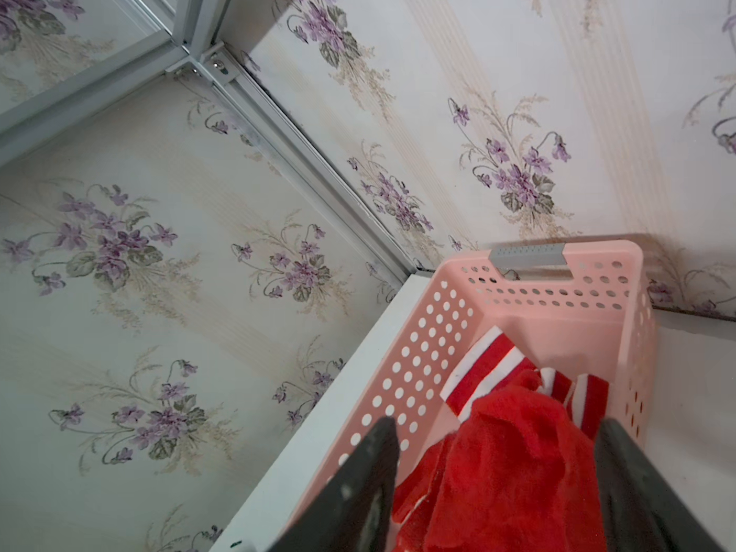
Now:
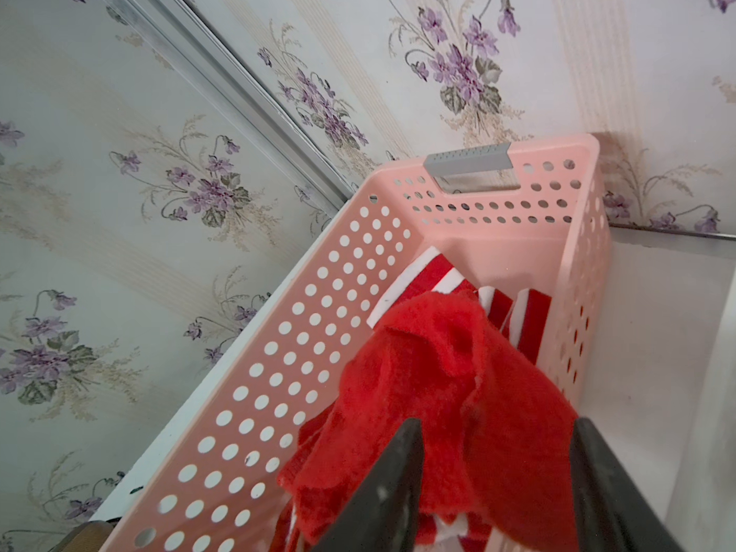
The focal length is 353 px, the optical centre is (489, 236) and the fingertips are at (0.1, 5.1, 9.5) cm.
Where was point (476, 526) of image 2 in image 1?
out of view
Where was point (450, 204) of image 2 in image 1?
[509, 289]
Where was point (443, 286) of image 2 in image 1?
[506, 363]
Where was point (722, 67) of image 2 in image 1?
out of view
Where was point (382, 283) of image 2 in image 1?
[450, 358]
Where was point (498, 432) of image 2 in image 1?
[584, 510]
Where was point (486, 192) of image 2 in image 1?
[542, 280]
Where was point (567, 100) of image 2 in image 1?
[611, 208]
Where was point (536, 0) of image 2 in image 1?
[584, 140]
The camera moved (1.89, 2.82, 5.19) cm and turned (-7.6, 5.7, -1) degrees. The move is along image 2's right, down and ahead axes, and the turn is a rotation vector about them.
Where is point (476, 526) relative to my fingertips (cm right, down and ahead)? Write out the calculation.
Same point in image 1: out of view, so can't triangulate
Depth by eye: about 15.5 cm
Right of the camera: about -0.6 cm
Down from the camera: about 11.9 cm
Offset = (right, down, depth) - fingertips = (-0.6, 11.9, 15.5) - (0.1, 5.1, 9.5) = (-0.7, 6.8, 6.0) cm
If I closed now, would that point be between the fingertips? no
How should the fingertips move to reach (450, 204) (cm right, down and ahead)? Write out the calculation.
Same point in image 1: (509, 289)
Lens distortion: small, but non-square pixels can throw off triangulation
Depth by eye: about 30.7 cm
Right of the camera: about -3.4 cm
Down from the camera: about -2.6 cm
Offset = (right, down, depth) - fingertips = (-3.4, -2.6, 30.7) - (0.1, 5.1, 9.5) = (-3.5, -7.7, 21.2) cm
If I closed now, would that point be between the fingertips? no
